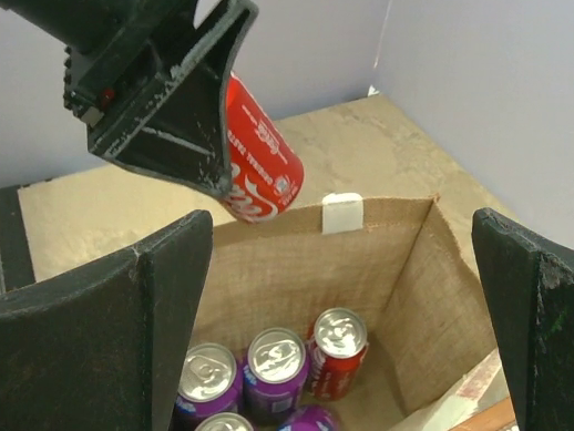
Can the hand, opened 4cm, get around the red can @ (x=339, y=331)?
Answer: No.
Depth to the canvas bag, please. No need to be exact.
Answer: 47cm.
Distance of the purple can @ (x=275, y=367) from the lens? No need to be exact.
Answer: 41cm.
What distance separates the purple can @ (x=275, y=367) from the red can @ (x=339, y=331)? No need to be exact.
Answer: 7cm.
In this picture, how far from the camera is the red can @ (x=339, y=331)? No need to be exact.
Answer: 44cm.
